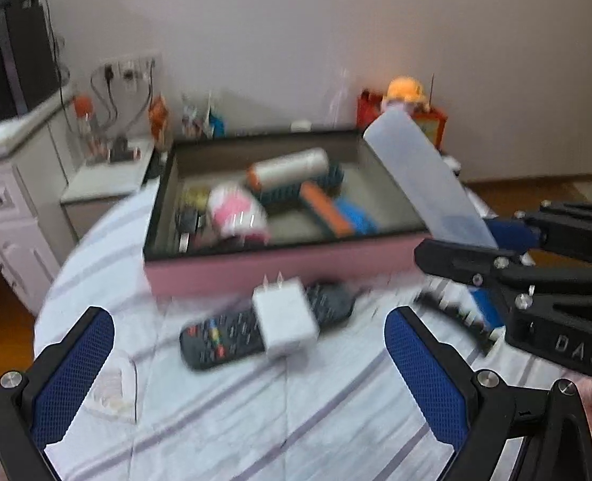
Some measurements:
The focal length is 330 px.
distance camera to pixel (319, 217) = 0.36m.
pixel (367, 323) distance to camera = 0.28m.
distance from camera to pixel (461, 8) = 1.01m.
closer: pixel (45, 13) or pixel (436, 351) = Pixel (436, 351).
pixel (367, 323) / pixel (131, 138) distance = 1.21m.
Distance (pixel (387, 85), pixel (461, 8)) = 0.54m.
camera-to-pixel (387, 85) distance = 1.20m.
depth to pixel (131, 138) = 1.13m.
